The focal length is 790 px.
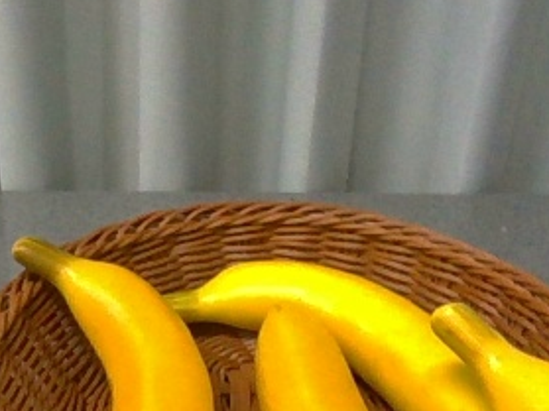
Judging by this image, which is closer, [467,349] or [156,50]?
[467,349]

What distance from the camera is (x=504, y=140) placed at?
0.67 meters

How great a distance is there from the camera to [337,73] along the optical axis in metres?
0.63

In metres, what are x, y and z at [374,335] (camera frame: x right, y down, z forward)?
(0.044, 0.058, 0.355)

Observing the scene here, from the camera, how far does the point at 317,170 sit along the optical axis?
2.163 feet

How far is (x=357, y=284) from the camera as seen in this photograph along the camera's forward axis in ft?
1.25

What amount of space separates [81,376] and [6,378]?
60 millimetres

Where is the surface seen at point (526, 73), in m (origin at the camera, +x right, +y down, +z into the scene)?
(0.188, -0.097, 0.658)

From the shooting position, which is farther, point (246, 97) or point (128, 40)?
point (246, 97)

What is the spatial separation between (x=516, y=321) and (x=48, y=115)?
39.6 cm

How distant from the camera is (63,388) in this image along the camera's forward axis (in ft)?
1.09

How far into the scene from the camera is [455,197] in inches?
25.99

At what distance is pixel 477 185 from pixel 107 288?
42.7cm

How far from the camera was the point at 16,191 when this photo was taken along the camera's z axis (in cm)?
60.0

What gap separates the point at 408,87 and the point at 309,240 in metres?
0.27

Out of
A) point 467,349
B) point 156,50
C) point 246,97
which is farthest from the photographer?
point 246,97

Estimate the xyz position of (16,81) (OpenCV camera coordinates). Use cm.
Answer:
(-19.4, -9.4, 58.4)

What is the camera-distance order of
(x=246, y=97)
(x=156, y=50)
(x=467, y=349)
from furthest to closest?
(x=246, y=97)
(x=156, y=50)
(x=467, y=349)

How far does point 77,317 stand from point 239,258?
11.7 cm

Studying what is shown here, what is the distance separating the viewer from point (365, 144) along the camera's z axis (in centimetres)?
67.4

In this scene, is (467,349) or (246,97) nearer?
(467,349)

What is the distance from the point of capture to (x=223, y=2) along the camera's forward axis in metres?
0.61

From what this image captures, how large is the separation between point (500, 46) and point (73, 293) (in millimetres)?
424
